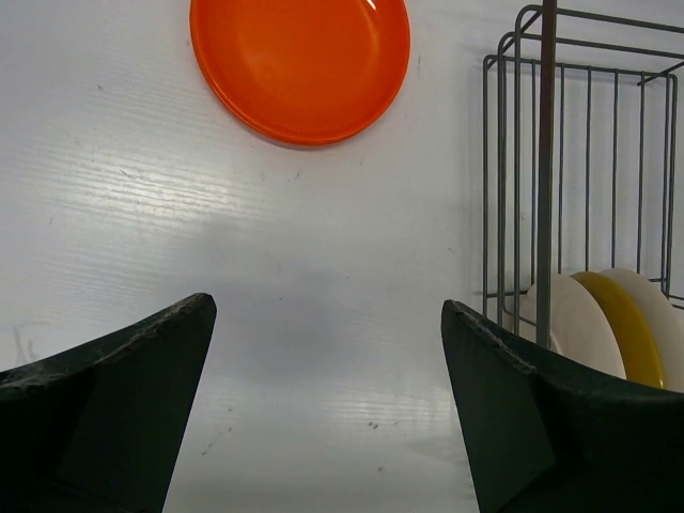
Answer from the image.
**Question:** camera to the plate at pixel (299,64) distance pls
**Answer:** 11.8 in

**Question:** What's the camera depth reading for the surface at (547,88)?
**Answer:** 9.7 in

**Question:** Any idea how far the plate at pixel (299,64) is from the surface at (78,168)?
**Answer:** 6.5 in

